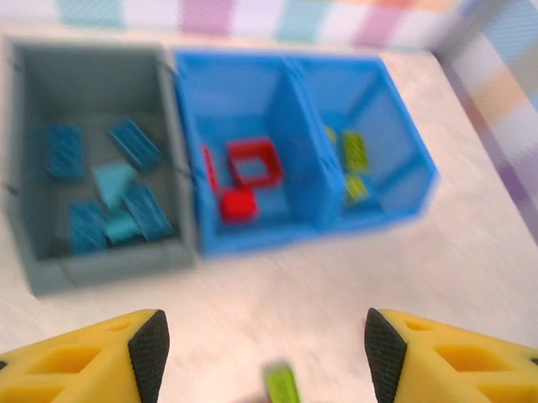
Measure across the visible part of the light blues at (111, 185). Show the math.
True size ≈ 4.3 cm
Endpoints: (98, 190), (135, 178)
Size in the image = sqrt((135 - 98)^2 + (190 - 178)^2) = 39 px
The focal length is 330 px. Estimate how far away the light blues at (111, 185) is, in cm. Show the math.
Distance = focal length * true size / size in the image = 330 * 4.3 / 39 = 36.4 cm
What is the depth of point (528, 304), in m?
0.515
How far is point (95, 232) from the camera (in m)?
0.357
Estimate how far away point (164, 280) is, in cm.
38.3
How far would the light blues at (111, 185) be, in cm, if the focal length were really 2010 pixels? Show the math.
Distance = focal length * true size / size in the image = 2010 * 4.3 / 39 = 221.6 cm
